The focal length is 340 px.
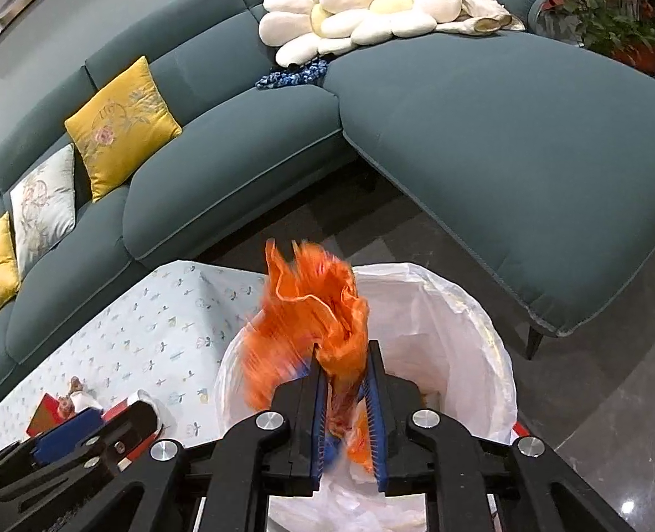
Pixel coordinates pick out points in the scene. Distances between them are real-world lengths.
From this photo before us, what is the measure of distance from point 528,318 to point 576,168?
0.248 m

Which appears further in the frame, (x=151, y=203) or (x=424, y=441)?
(x=151, y=203)

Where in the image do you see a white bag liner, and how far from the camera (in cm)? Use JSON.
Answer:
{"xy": [475, 319], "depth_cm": 26.7}

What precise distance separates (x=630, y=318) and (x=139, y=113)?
1.581m

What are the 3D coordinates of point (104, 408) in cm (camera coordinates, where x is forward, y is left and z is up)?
(37.7, 31.5, -19.8)

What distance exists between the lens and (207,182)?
83.6cm

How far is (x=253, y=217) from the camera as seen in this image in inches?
38.03

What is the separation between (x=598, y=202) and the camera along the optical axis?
0.375 metres

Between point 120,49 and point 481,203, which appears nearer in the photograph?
point 481,203

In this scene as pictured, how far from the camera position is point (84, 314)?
2.795 feet

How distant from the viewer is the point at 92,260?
0.829 m

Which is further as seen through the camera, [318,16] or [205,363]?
[318,16]

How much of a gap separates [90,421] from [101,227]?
93.7 centimetres

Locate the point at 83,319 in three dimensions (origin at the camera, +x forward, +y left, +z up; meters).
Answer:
(0.856, 0.755, -0.160)

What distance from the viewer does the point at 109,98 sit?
966mm

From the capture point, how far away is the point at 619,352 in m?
0.543

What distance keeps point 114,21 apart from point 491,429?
178.0 cm

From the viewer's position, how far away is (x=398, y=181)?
0.662 m
